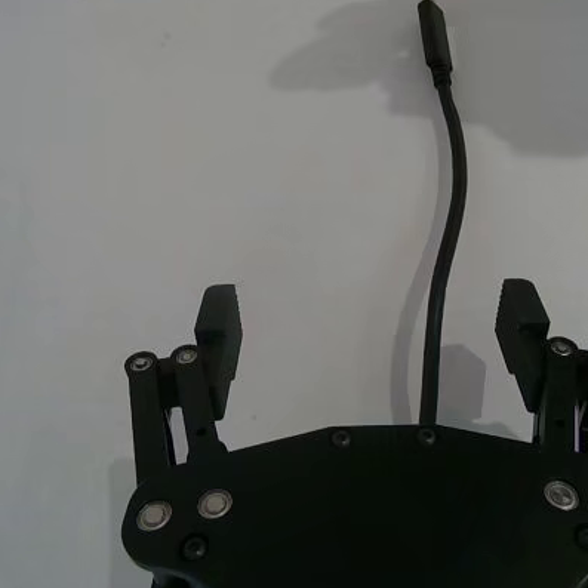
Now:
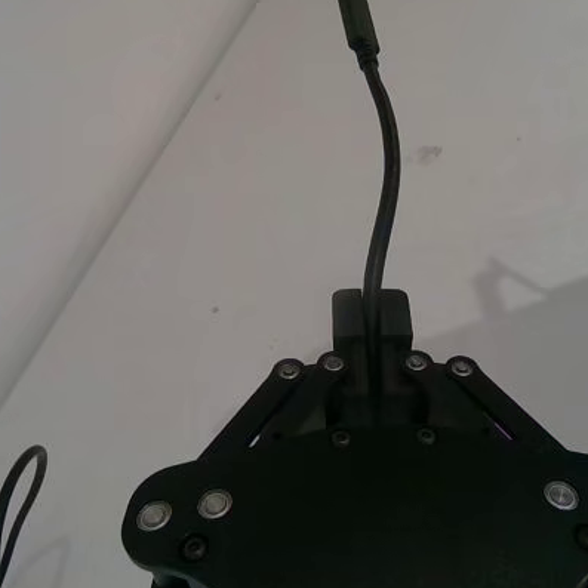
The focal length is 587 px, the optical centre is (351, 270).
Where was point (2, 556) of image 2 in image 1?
out of view
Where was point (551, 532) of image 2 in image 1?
on the gripper
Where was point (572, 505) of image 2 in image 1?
on the gripper
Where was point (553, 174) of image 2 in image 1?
out of view
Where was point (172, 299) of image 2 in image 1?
out of view
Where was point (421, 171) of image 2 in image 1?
out of view
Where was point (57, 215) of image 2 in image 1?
out of view
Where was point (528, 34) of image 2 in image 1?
out of view
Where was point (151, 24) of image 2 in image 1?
out of view
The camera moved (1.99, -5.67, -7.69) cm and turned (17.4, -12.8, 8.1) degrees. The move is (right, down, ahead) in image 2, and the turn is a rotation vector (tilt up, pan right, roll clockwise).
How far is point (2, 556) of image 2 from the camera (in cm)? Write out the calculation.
In image 1: out of view, so can't triangulate
Estimated depth ~ 37.0 cm
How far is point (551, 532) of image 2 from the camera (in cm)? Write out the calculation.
In image 1: it moves with the camera, so can't triangulate
Estimated depth ~ 9.5 cm
